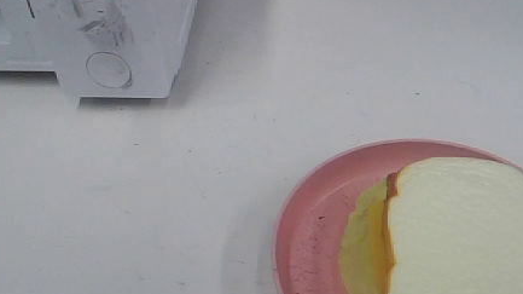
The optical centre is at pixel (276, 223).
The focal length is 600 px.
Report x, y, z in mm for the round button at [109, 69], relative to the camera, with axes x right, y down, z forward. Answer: -139, -126, 504
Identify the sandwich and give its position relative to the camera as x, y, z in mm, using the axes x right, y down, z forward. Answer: 106, 19, 368
